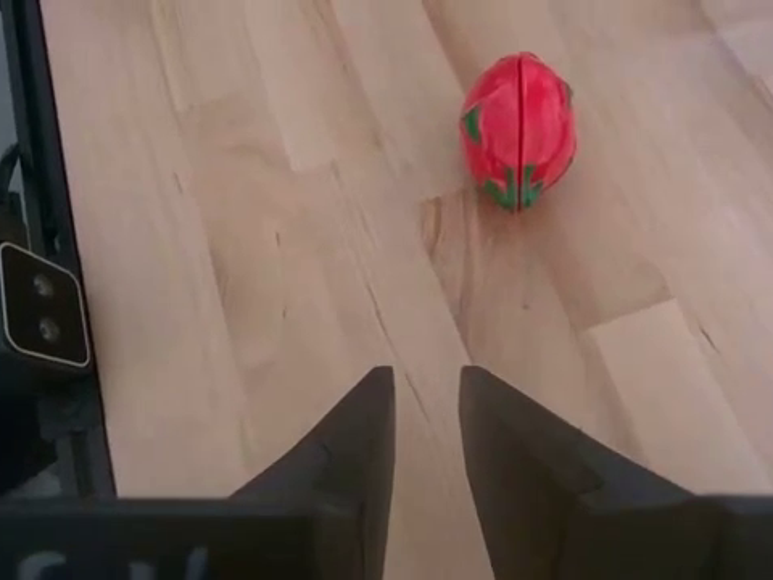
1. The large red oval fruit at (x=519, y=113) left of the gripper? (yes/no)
No.
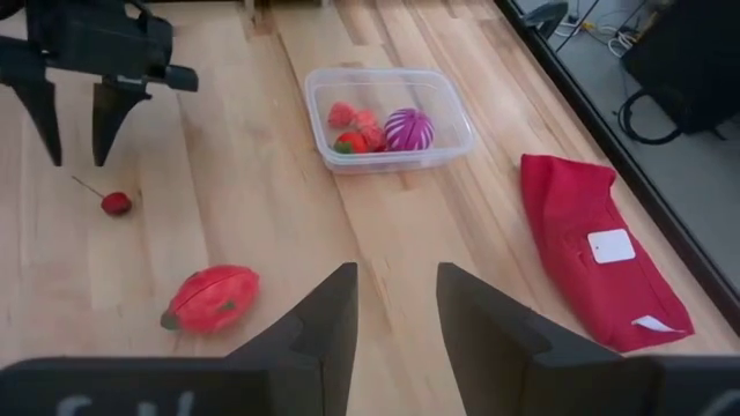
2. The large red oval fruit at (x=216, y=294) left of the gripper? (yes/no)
Yes.
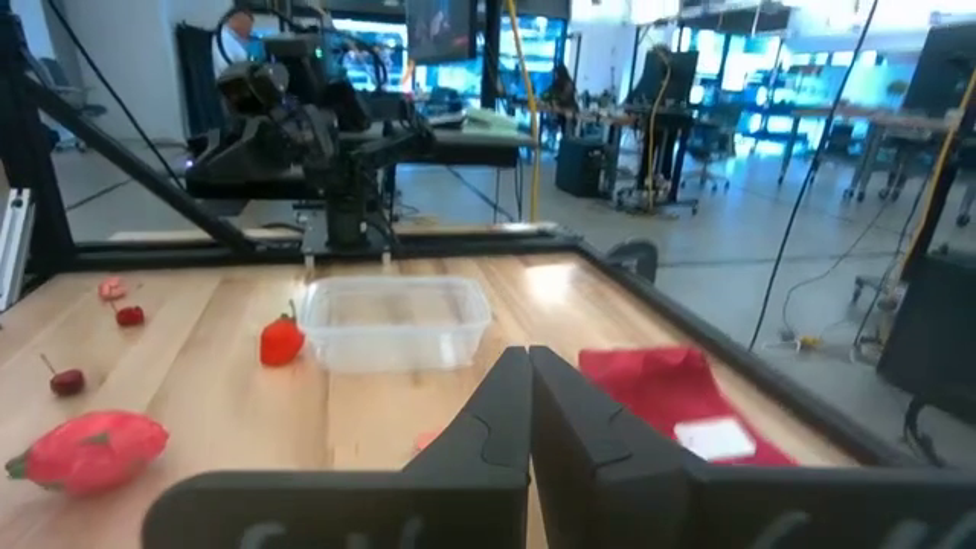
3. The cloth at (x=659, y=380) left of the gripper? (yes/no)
No.
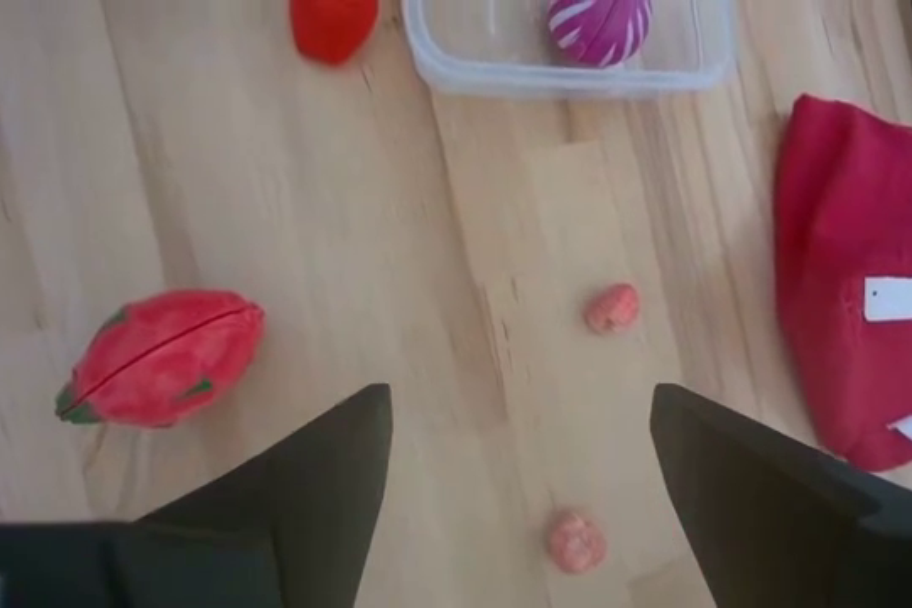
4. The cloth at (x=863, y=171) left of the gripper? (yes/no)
No.
